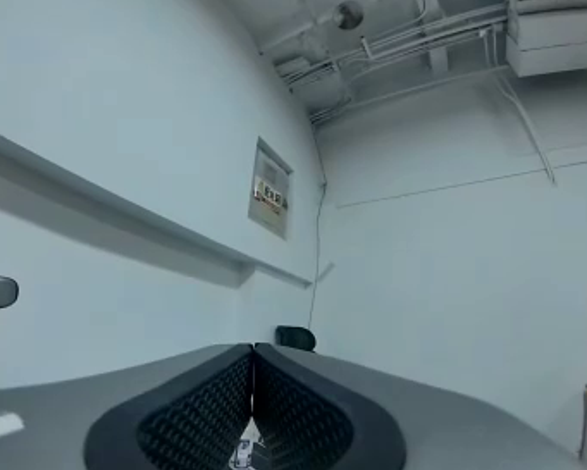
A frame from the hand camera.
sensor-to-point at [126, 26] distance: 0.715 metres.
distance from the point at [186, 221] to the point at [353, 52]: 1.732 metres.
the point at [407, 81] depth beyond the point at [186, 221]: 1.106 metres.
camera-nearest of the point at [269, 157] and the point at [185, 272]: The point at [185, 272].
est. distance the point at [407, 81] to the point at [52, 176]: 2.598 metres.
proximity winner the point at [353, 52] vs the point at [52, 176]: The point at [52, 176].
